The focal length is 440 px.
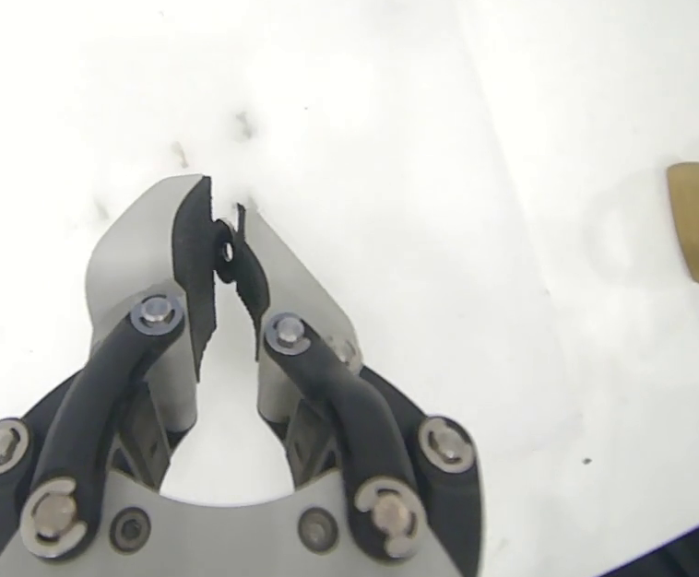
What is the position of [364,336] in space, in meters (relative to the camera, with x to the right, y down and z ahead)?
(0.005, 0.017, 0.165)

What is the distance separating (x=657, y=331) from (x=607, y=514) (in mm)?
78

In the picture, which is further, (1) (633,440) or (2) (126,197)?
(1) (633,440)

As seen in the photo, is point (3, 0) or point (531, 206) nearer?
point (3, 0)

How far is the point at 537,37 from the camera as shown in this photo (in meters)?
0.15

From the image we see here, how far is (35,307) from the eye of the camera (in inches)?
5.33

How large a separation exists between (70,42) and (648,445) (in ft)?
0.85

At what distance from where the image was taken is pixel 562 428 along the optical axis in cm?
19.3

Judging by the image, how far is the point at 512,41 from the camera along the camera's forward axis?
0.486ft

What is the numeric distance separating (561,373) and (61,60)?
207mm

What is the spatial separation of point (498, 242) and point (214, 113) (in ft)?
0.35

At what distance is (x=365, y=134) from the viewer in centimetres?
14.5

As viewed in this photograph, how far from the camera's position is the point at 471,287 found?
16.9cm

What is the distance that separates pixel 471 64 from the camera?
5.79 inches

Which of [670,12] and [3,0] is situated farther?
[670,12]

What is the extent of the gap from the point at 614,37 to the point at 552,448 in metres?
0.15

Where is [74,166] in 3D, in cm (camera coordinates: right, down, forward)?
(-8.9, -3.9, 12.6)

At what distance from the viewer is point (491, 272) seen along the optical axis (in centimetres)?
16.9

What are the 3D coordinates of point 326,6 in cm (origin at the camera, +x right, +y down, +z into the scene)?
(-0.5, -8.9, 13.1)

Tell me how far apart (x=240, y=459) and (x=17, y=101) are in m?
0.15

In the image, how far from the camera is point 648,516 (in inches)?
8.50
